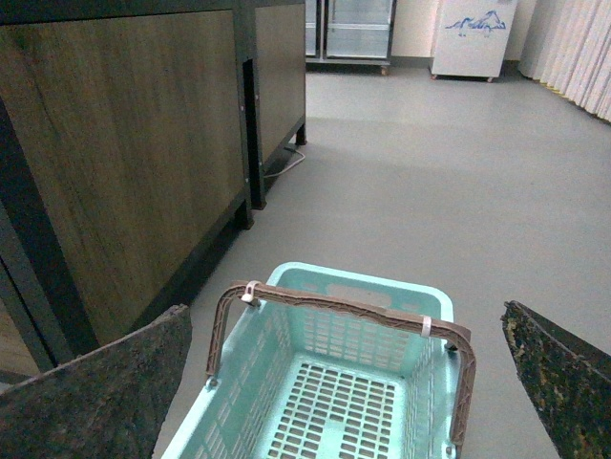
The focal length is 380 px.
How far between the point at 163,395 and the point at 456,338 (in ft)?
1.05

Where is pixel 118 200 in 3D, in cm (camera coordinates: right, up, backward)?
(-26.1, 4.8, -53.2)

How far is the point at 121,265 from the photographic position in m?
0.55

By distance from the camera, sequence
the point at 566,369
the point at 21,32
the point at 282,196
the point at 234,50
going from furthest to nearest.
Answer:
the point at 282,196 > the point at 234,50 > the point at 21,32 > the point at 566,369

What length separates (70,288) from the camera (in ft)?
1.48

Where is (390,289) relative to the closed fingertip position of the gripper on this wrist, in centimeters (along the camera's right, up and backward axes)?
(12.0, -6.0, -46.9)

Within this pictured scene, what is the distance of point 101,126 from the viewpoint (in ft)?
1.59

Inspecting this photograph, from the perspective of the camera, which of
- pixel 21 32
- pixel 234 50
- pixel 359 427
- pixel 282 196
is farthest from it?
pixel 282 196

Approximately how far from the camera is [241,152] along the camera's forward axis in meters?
0.99

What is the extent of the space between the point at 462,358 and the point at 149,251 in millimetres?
487

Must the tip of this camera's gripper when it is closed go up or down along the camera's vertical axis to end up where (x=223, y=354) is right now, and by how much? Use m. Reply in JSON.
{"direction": "down", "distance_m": 0.114}

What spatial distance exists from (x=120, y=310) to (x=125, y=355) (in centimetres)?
53.5

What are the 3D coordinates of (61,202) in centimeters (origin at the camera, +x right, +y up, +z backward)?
(-27.8, 3.7, -43.1)

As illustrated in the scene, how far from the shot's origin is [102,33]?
473 millimetres

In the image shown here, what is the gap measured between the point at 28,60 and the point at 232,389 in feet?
1.35

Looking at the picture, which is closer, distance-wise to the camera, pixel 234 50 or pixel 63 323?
pixel 63 323

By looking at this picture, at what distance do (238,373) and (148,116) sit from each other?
0.41 meters

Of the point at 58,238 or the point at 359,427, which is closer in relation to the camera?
the point at 58,238

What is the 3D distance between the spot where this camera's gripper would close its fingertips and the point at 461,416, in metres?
0.32

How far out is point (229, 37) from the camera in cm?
86.5

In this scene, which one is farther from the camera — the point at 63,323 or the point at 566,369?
the point at 63,323

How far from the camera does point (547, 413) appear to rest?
3.26 inches

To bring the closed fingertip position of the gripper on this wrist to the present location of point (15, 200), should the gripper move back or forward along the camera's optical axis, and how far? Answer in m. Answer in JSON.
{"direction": "forward", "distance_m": 0.273}

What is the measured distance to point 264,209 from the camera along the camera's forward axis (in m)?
1.23

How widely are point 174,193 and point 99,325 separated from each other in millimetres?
267

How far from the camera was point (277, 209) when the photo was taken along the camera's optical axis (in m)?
1.24

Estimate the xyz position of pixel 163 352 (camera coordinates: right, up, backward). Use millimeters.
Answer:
(-31, -26, -83)
